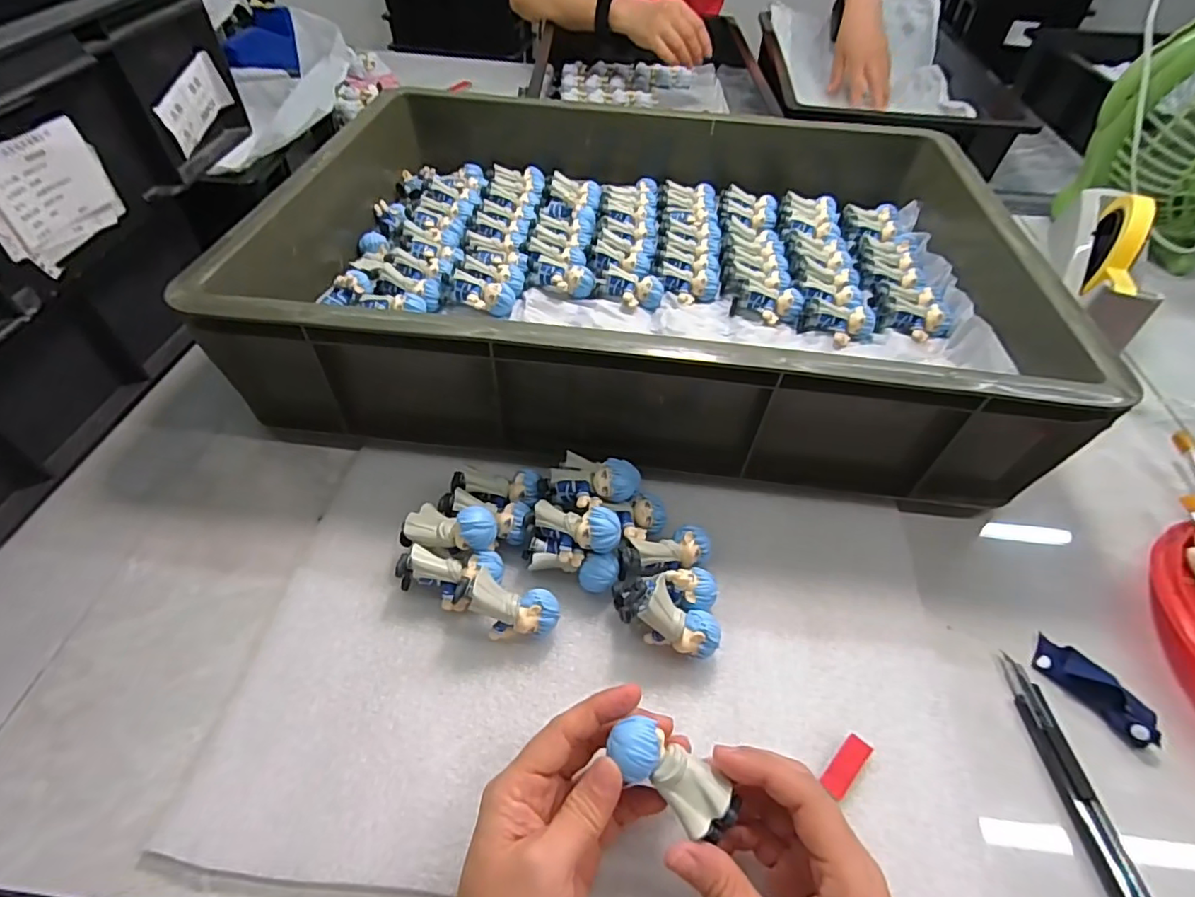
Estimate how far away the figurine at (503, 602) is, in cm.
33.5
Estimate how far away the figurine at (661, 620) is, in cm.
33.2
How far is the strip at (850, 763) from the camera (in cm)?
30.3
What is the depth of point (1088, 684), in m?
0.325
